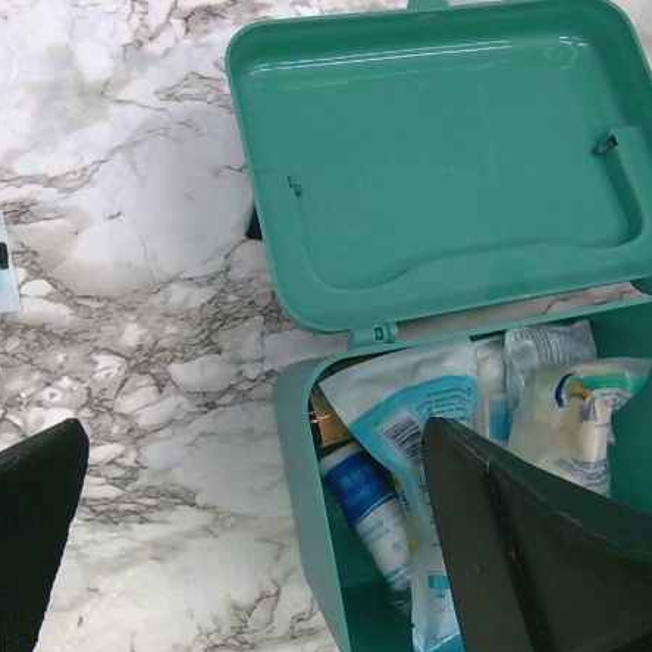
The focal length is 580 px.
left or right from the gripper to the small bottle at [370, 505]: Right
remaining TCP advance to the small bottle at [370, 505]: 6.1 centimeters
depth reading for the white packet at [569, 403]: 28.2 centimeters
the white packet at [569, 403] left/right of gripper: Right
